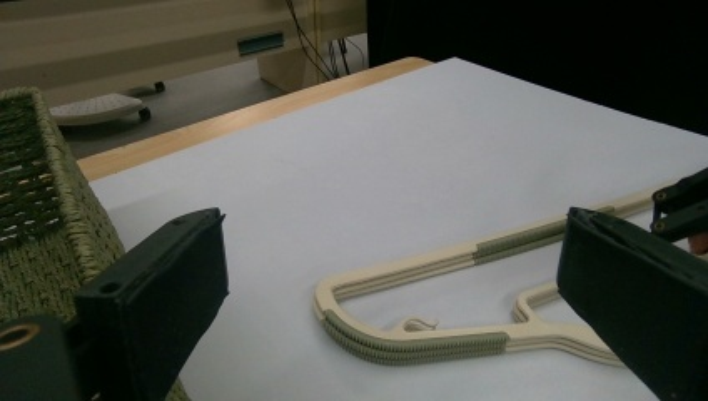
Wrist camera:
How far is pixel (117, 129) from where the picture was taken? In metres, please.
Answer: 1.661 m
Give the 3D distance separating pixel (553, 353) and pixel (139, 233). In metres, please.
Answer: 0.341 m
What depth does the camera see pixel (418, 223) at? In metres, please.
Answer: 0.335 m
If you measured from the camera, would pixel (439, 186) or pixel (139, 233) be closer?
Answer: pixel (139, 233)
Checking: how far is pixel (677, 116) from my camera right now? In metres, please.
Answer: 0.759 m
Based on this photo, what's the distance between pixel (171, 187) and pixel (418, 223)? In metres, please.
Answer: 0.252 m
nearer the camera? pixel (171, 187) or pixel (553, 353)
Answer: pixel (553, 353)
